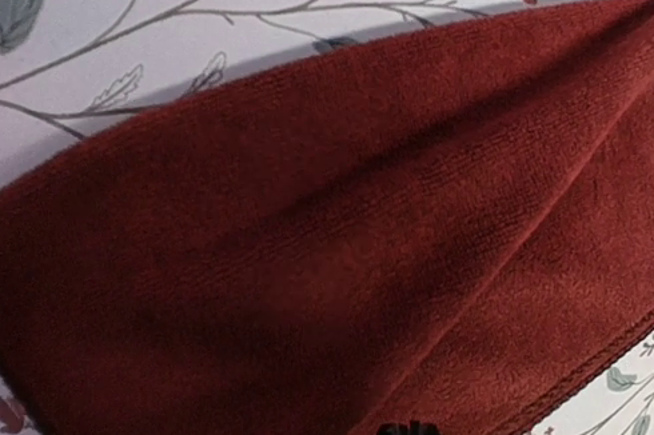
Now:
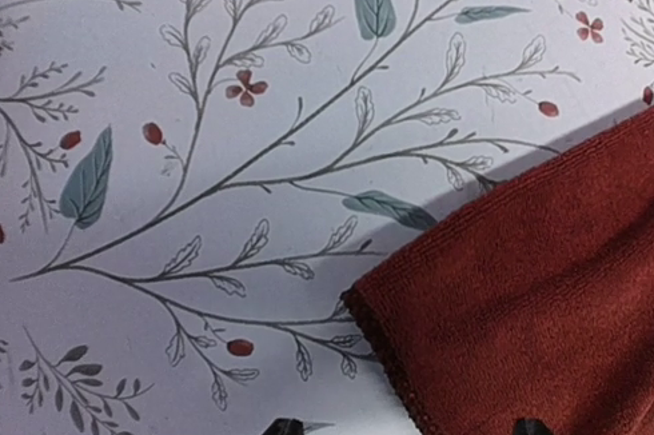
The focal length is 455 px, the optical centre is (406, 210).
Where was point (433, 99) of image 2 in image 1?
out of view
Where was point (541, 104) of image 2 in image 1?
out of view
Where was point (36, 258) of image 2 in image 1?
out of view
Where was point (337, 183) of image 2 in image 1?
[308, 23]
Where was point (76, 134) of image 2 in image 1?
out of view
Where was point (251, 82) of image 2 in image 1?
out of view
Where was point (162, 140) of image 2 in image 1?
out of view
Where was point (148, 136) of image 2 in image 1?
out of view
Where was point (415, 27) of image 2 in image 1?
out of view
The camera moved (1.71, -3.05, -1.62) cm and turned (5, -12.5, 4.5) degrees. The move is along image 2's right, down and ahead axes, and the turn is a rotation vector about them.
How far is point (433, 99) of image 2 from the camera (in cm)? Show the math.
Same point in image 1: out of view, so can't triangulate
Depth by eye ≈ 14.4 cm
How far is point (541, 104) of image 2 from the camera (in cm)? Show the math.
Same point in image 1: out of view, so can't triangulate
Depth by eye ≈ 15.1 cm
